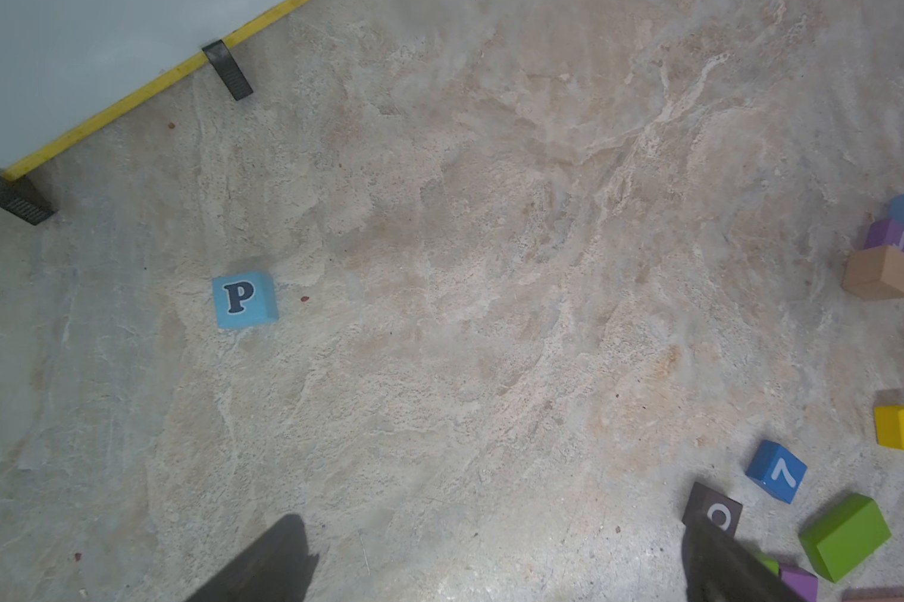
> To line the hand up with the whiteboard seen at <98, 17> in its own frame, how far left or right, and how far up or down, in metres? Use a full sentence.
The sideways and vertical offset from the gripper's axis to the whiteboard seen at <98, 17> is 0.213 metres left and 0.118 metres up.
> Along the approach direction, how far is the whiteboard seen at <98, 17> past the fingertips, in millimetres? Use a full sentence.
To be level with the whiteboard seen at <98, 17>, the gripper must still advance 192 millimetres.
